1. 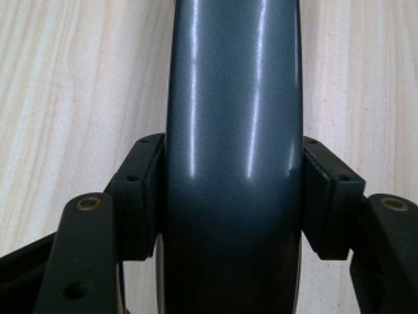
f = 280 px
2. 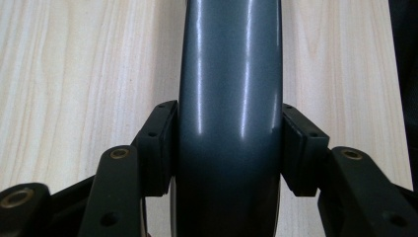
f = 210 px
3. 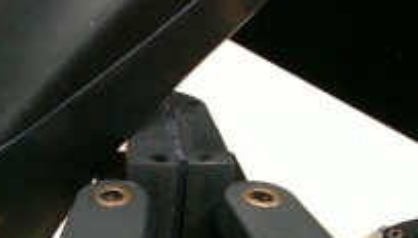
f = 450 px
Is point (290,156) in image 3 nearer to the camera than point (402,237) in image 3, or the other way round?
Point (402,237) in image 3

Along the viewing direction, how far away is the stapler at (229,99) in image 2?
0.082 m

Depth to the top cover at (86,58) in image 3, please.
0.077 m

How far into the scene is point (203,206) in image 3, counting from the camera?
0.084 m

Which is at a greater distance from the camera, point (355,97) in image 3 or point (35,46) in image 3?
Point (355,97) in image 3

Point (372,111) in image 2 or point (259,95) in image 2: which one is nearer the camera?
Point (259,95) in image 2

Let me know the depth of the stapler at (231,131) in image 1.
0.083 m

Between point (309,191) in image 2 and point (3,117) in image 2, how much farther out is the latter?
0.072 m

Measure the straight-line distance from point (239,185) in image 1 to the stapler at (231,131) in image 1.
0.016 m

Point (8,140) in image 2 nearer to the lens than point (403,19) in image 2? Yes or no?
Yes

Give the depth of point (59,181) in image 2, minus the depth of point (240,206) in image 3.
0.069 m

